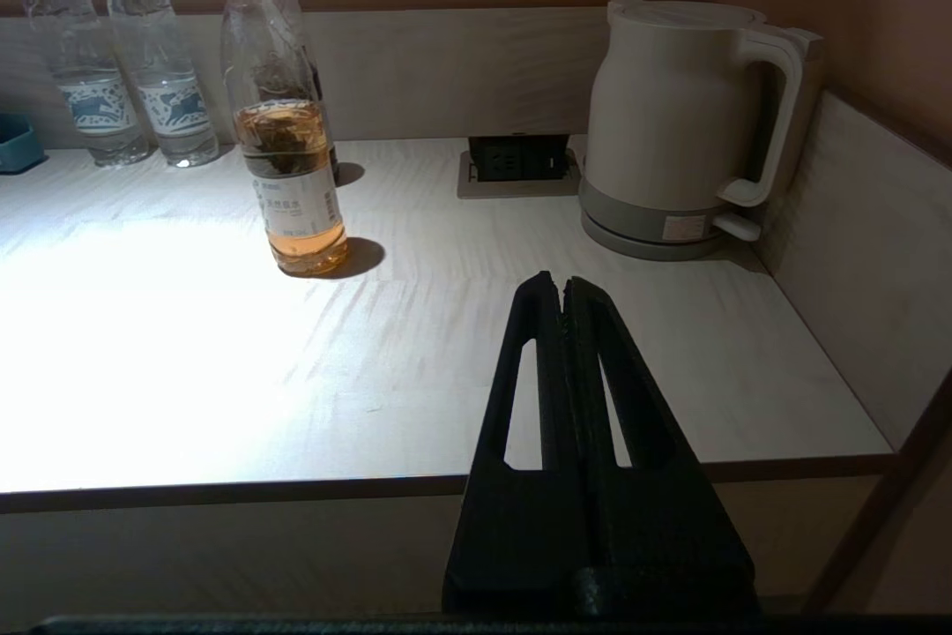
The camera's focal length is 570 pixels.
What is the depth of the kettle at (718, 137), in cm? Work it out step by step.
Physical size ≈ 17.0 cm
Edge pixels: (589, 113), (799, 153)
Size in the image = √((799 − 589)² + (153 − 113)²) = 214 px
Distance from the camera = focal length × physical size ÷ size in the image = 570 × 17.0 ÷ 214 = 45.3 cm
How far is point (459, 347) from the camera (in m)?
0.413
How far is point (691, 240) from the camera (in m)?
0.488
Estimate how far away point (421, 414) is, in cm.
36.1
